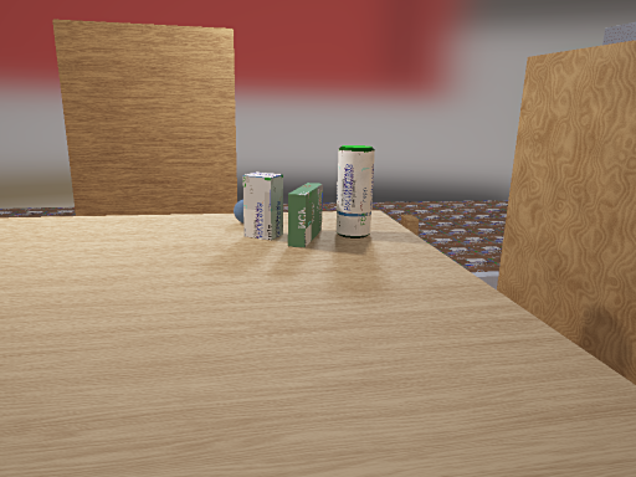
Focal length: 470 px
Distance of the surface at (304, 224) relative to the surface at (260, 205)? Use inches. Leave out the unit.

3.1

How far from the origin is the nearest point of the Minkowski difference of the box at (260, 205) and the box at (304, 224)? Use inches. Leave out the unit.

1.0

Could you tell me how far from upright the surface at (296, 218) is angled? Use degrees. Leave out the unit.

0

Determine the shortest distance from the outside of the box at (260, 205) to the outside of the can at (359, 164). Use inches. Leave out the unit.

3.2

